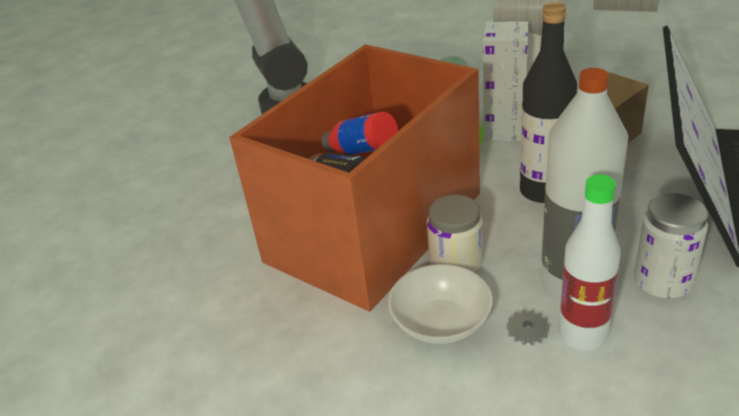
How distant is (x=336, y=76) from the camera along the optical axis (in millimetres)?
1059

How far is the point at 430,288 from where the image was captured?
960mm

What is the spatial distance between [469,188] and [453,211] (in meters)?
0.154

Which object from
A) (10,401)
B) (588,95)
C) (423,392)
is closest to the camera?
(588,95)

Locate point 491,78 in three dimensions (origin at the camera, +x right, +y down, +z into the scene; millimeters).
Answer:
(201, -215, 1181)

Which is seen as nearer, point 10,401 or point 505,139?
point 10,401

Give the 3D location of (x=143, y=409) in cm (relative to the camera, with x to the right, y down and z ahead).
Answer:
(-27.6, 24.5, 86.8)

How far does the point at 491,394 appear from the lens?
833mm

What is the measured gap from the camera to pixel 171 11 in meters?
1.910

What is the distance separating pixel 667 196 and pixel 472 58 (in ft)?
2.330

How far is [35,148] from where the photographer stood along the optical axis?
4.604ft

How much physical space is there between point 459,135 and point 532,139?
0.113 meters

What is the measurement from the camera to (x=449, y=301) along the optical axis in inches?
37.48

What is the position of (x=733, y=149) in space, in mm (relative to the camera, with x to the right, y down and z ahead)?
(582, -93, 1140)

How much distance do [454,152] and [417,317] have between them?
24.7cm

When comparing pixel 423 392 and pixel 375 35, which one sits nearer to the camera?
pixel 423 392

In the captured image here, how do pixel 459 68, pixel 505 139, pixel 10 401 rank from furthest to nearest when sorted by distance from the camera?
pixel 505 139 > pixel 459 68 > pixel 10 401

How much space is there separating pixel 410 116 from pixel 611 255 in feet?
1.448

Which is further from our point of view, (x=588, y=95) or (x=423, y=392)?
(x=423, y=392)

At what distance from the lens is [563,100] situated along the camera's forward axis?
3.265ft

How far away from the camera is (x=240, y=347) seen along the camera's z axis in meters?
0.932

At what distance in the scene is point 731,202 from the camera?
1040 millimetres

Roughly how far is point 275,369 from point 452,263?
0.274m
